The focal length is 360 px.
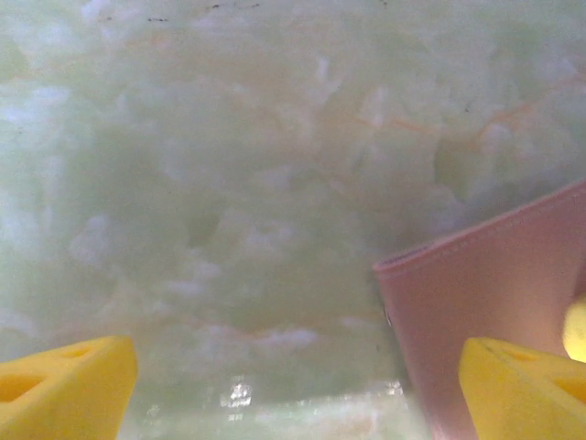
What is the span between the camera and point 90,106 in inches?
4.01

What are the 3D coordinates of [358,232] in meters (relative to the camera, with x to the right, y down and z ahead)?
(0.020, 0.004, 0.111)

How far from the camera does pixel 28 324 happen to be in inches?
4.00

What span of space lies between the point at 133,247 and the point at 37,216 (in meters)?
0.028

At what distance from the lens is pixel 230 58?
4.15 inches

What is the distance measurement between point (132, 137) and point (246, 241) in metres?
0.044

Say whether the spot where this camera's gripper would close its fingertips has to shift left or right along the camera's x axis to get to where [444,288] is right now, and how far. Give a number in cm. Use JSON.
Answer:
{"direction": "right", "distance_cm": 4.2}

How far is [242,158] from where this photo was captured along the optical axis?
107mm

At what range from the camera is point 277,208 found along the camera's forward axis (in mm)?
108

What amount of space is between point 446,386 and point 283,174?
0.077 metres

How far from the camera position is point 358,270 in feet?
0.365

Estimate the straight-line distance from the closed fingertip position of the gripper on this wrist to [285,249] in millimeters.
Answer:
25

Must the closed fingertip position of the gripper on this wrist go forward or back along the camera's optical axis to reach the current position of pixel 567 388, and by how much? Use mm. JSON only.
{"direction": "back", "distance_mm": 27}

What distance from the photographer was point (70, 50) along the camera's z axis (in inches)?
3.97

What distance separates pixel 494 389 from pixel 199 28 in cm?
12.1

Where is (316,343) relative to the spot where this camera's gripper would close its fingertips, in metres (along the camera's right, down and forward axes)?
(0.006, 0.008, 0.015)

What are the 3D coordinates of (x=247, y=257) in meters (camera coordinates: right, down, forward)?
(-0.014, 0.011, 0.108)

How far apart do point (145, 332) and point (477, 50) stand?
0.440 ft

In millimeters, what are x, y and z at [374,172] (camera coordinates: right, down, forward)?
(25, -14, 111)

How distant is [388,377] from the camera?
113mm

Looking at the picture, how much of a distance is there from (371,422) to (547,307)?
0.064 m

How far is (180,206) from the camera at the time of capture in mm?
105
